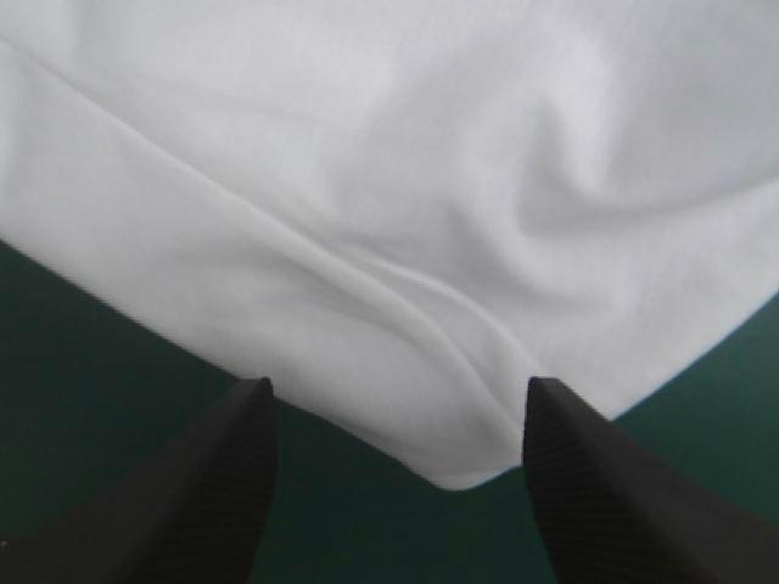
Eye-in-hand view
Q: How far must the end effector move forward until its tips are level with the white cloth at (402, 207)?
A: The approach depth from the fingertips to the white cloth at (402, 207) is about 31 mm.
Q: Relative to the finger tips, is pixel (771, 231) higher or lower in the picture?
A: In the picture, pixel (771, 231) appears higher than the finger tips.
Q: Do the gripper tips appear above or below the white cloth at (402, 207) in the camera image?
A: The gripper tips appear below the white cloth at (402, 207) in the camera image.
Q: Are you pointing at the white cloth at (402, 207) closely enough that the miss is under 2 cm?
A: no
